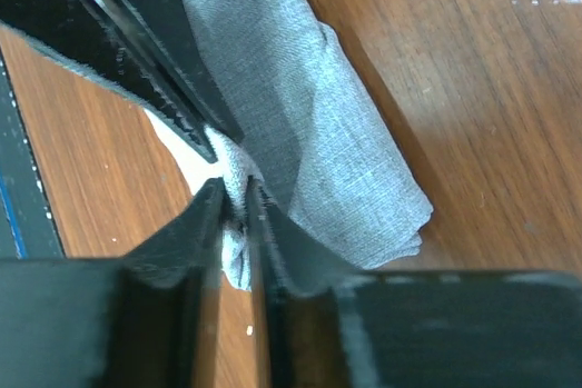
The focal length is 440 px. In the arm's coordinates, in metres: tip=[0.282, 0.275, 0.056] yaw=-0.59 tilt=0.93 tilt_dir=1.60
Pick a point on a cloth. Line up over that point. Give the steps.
Cloth: pixel (319, 143)
Where the gripper would land: (233, 187)
Error right in the picture ~ 0.017 m
Error up in the picture ~ 0.013 m
Picture right, in the arm's axes = (cos(yaw), sin(yaw)) = (cos(-0.59), sin(-0.59)) = (0.831, -0.556)
Picture up, in the arm's axes = (-sin(yaw), cos(yaw)) = (0.556, 0.831)
Move = error right * picture right + error up * picture up = 0.017 * (0.831, -0.556) + 0.013 * (0.556, 0.831) = (0.021, 0.001) m
Target = tip + move = (0.282, 0.275) + (0.021, 0.001) = (0.303, 0.276) m
Distance to move = sqrt(0.021**2 + 0.001**2) = 0.021 m
Lined up before the move (within 0.02 m)? 0.021 >= 0.02, so no
